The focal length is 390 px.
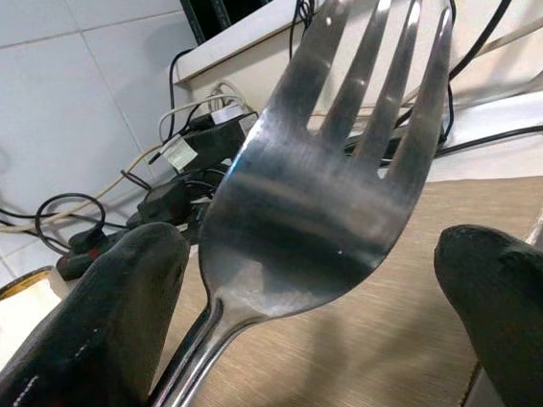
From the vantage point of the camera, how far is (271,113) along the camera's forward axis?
0.079 metres

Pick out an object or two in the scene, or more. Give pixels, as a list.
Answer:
- fork (312, 195)

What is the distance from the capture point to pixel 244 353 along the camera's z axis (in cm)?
24.7

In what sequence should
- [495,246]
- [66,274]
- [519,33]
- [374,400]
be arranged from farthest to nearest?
1. [66,274]
2. [519,33]
3. [374,400]
4. [495,246]

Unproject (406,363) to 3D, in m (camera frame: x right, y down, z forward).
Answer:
(0.068, 0.080, 0.189)

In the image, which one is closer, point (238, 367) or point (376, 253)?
point (376, 253)

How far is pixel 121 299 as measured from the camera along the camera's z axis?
0.216ft

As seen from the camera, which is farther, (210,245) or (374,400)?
(374,400)

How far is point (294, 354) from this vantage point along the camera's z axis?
22.8 cm

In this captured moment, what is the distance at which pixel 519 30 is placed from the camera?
348 millimetres

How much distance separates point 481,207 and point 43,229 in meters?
0.634

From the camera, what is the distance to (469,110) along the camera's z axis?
435 mm

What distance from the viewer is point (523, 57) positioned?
38.3 centimetres

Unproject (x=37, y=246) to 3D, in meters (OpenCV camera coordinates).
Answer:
(-0.381, 0.070, 0.633)

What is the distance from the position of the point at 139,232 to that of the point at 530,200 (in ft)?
0.967

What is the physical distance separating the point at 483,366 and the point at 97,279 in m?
0.082

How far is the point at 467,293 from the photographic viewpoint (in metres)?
0.086

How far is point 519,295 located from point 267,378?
0.177m
